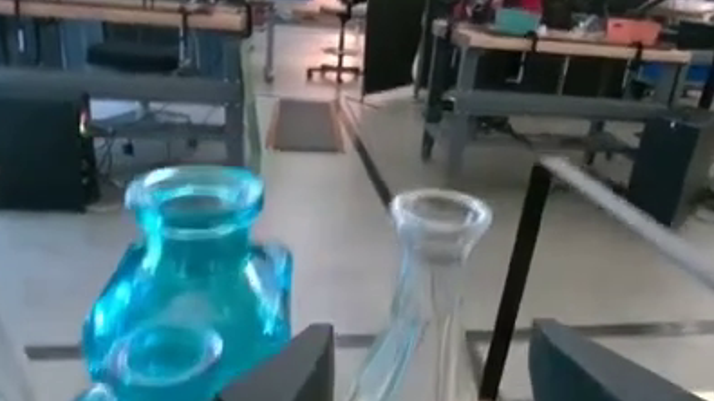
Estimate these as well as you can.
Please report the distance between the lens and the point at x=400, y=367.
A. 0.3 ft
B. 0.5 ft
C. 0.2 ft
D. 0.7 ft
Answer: D.
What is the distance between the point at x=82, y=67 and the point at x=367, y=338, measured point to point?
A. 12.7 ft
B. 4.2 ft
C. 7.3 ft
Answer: C.
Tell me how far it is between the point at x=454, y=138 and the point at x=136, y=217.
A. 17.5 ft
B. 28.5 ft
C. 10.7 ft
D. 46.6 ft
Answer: C.
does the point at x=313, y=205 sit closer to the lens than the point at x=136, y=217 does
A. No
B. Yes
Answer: A.
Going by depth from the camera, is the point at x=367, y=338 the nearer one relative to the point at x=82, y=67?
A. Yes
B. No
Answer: A.
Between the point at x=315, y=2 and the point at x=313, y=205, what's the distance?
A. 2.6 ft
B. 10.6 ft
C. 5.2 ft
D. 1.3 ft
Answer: B.
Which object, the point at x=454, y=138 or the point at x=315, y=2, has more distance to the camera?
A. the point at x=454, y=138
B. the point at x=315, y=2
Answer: B.
